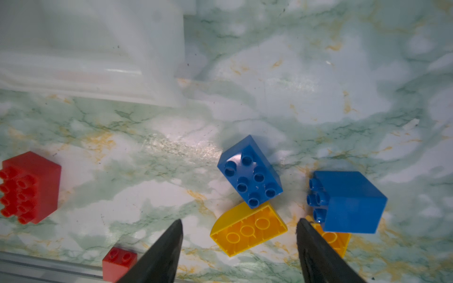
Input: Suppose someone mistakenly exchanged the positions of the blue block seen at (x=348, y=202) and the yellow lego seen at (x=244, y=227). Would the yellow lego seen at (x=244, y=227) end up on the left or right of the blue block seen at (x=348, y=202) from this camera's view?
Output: right
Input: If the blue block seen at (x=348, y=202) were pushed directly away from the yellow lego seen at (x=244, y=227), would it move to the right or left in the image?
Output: right
